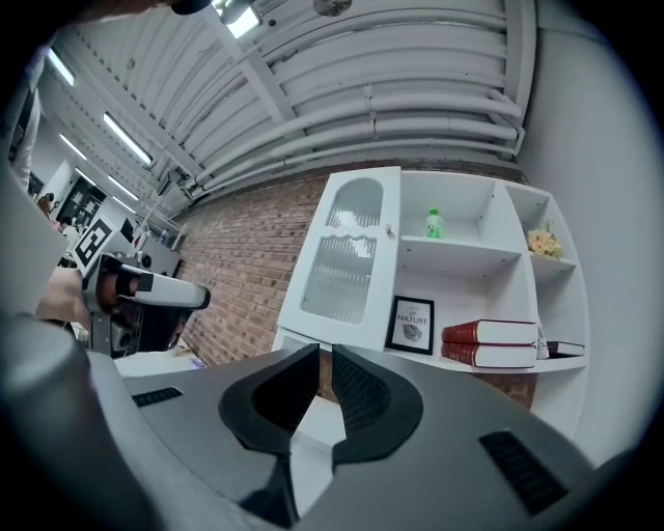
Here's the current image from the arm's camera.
Input: Locate the small knob with one point. If something is missing from the image, reply "null".
Output: column 390, row 232
Input: Camera-to-surface at column 328, row 343 range, in meters? A rough figure will do. Leave out the unit.
Output: 0.37
Input: what depth is the green bottle at
(in meters) A rough figure will do. Leave out the unit. If something is missing from the image, reply "null".
Output: 0.49
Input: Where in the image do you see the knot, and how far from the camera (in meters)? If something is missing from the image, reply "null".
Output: null
